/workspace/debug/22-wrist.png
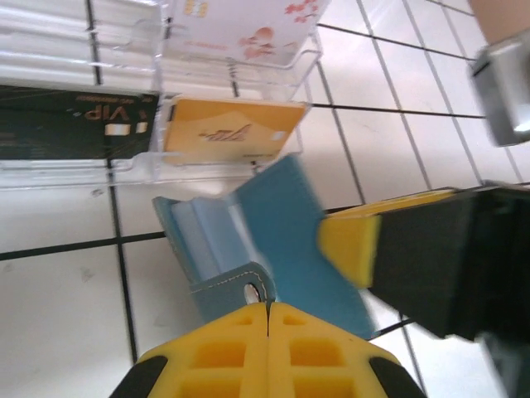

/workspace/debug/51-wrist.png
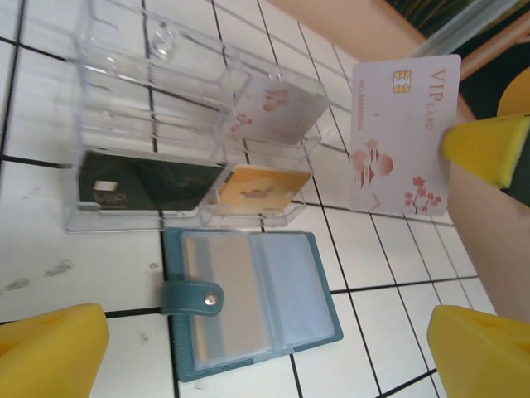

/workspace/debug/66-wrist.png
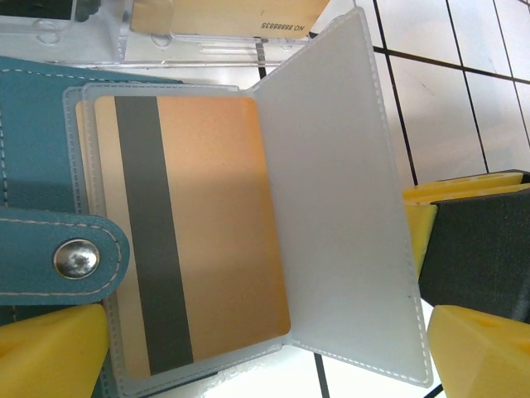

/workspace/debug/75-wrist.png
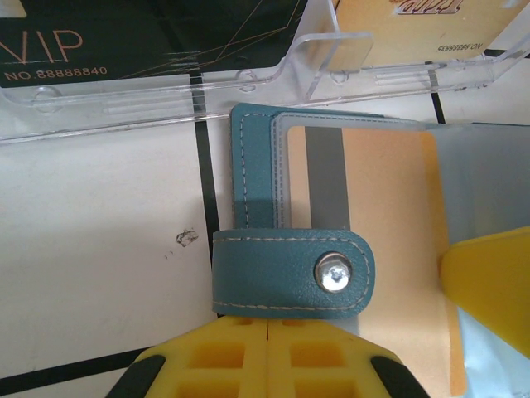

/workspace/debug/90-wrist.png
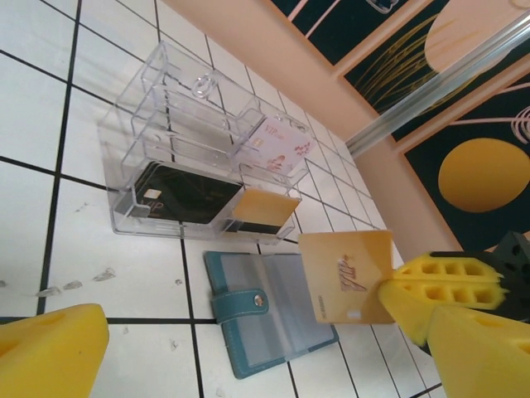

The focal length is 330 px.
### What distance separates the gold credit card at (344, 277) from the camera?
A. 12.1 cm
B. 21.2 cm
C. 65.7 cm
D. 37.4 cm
B

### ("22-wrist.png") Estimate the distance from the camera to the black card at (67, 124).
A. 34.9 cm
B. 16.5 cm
B

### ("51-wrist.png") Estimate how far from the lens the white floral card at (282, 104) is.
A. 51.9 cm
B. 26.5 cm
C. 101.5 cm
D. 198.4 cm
B

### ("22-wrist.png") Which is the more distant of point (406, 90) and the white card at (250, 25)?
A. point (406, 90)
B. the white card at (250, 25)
A

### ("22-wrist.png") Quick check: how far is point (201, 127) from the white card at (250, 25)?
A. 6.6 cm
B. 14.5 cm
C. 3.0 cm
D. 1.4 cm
A

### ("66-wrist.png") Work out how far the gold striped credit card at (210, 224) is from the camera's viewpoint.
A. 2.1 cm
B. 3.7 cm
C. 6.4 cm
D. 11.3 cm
D

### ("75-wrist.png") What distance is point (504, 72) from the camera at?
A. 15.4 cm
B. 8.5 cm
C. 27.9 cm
A

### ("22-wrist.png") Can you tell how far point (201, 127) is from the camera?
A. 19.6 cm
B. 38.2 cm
A

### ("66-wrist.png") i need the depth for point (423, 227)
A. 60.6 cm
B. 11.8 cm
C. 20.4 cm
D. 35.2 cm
B

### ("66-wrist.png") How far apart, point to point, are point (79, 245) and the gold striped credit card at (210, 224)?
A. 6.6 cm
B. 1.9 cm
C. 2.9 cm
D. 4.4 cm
D

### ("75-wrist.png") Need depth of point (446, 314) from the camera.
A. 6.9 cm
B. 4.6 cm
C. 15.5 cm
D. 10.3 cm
D

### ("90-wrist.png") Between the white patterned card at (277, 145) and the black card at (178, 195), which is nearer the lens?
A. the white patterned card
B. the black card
B

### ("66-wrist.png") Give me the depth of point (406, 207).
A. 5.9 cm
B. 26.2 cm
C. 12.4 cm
C

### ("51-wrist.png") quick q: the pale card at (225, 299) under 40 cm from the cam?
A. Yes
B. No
A

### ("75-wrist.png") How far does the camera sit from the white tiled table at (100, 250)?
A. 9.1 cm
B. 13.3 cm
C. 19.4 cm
A

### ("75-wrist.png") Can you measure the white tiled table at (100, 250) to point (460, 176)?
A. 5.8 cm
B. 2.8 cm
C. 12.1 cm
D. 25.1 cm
C

